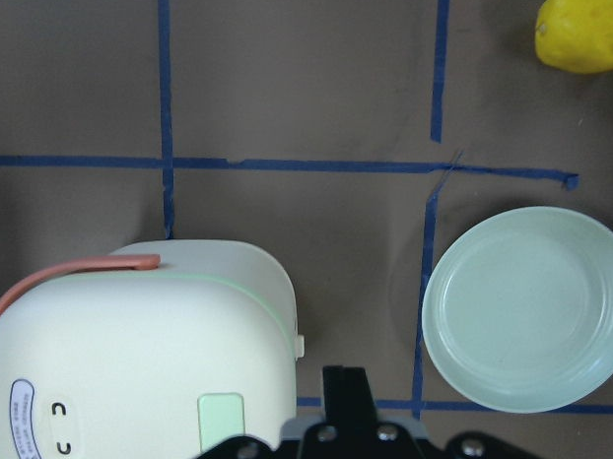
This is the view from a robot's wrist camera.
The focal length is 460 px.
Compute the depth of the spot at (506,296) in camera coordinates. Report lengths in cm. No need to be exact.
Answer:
43 centimeters.
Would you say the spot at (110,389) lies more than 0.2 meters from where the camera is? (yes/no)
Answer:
Yes.
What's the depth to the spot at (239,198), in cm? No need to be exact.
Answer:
43 centimeters.
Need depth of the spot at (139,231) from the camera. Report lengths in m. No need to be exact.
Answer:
0.44 meters.
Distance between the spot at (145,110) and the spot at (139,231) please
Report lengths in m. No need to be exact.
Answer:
0.11 meters.
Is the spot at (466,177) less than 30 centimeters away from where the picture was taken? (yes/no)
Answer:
No.
